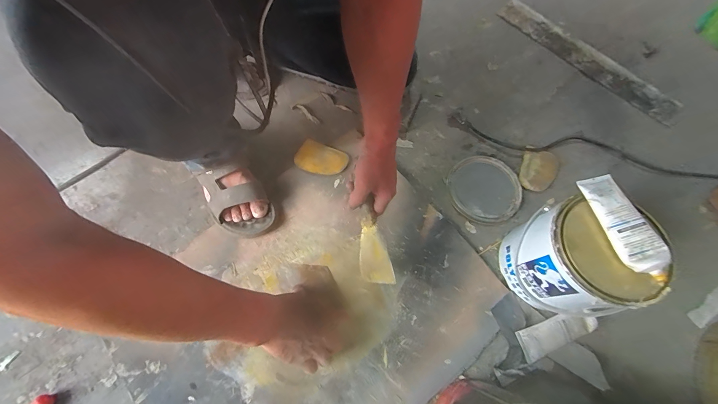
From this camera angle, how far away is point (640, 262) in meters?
0.367

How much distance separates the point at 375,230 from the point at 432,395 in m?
0.262

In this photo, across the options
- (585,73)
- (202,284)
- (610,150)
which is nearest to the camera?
(202,284)

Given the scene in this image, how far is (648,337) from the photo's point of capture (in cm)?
50.0

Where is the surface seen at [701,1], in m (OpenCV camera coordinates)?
(0.892, -0.522, 0.786)

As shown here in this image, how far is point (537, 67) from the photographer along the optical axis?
0.721 m

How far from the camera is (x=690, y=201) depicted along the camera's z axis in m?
0.593

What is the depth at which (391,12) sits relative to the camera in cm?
30.9

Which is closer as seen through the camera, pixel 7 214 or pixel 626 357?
pixel 7 214

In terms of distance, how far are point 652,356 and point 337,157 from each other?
62.5 cm

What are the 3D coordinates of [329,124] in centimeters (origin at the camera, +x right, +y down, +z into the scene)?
(-6.2, -16.5, 64.2)

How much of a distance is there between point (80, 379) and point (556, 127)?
969mm

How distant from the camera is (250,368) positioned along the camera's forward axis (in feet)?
1.496

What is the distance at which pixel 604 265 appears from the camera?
0.383 metres

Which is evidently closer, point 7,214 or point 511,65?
point 7,214

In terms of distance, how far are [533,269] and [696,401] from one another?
0.330 meters

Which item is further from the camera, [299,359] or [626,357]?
[626,357]

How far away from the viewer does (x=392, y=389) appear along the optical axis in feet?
1.486

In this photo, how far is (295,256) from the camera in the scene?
52.4cm

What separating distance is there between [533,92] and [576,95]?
10.0 cm

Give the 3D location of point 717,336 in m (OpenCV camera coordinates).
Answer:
(0.584, 0.219, 0.491)

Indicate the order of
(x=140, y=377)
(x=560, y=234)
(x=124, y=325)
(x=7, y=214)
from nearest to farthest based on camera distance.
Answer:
1. (x=7, y=214)
2. (x=124, y=325)
3. (x=560, y=234)
4. (x=140, y=377)

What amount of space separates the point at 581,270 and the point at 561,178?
31.7cm
